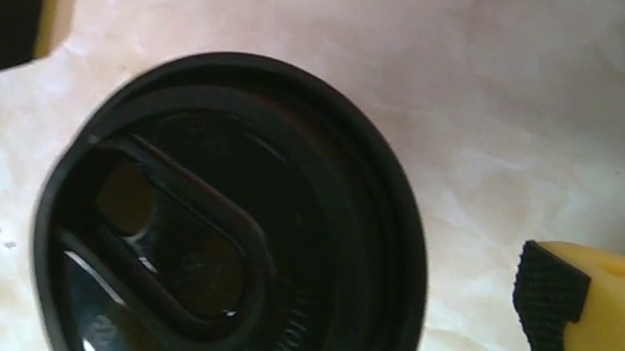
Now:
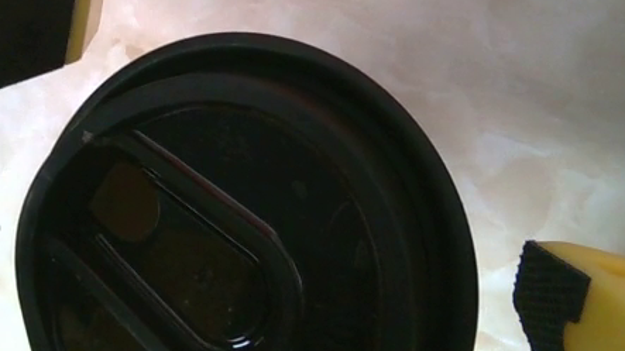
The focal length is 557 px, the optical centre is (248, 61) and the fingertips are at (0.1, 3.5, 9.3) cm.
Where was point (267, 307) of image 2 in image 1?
[244, 284]
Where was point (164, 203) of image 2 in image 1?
[159, 199]
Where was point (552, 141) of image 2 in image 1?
[526, 155]
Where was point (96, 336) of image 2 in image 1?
[100, 313]
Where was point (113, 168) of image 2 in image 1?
[116, 168]
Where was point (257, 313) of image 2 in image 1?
[236, 290]
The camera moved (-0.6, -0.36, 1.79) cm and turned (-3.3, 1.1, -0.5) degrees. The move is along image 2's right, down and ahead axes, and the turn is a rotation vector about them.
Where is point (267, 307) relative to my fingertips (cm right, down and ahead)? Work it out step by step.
Match in image 1: (244, 284)
Lens distortion: small
With the camera's turn undone = (244, 284) rotated by (3.3, -1.1, 0.5) degrees = (232, 248)
Shift in y = 248 - 307 = -59 px
Pixels from centre = 248 - 61 = 187 px
Depth = (focal length · move down - pixels from centre · move ahead) / shift = (557 · (-0.36) - 187 · 1.79) / (-59) = (-200.52 - 334.73) / (-59) = -535.25 / (-59) = 9.1 cm
Right of the camera = (x - centre x) · depth / focal length = (267 - 248) · 9.1 / 557 = 0.3 cm
Down from the camera = (y - centre y) · depth / focal length = (307 - 61) · 9.1 / 557 = 4.0 cm
From the fingertips = (right, down, depth) - fingertips = (0.3, 4.0, 9.1) - (0.1, 3.5, 9.3) = (0.2, 0.5, -0.2) cm
Between the fingers? yes
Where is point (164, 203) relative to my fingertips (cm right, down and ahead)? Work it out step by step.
Match in image 1: (159, 199)
Lens distortion: small
With the camera's turn undone = (159, 199) rotated by (3.3, -1.1, 0.5) degrees = (148, 165)
Shift in y = 165 - 203 = -38 px
Pixels from centre = 165 - 61 = 104 px
Depth = (focal length · move down - pixels from centre · move ahead) / shift = (557 · (-0.36) - 104 · 1.79) / (-38) = (-200.52 - 186.16) / (-38) = -386.68 / (-38) = 10.2 cm
Right of the camera = (x - centre x) · depth / focal length = (164 - 248) · 10.2 / 557 = -1.5 cm
Down from the camera = (y - centre y) · depth / focal length = (203 - 61) · 10.2 / 557 = 2.6 cm
From the fingertips = (right, down, depth) - fingertips = (-1.5, 2.6, 10.2) - (0.1, 3.5, 9.3) = (-1.6, -0.9, 0.9) cm
Between the fingers? maybe
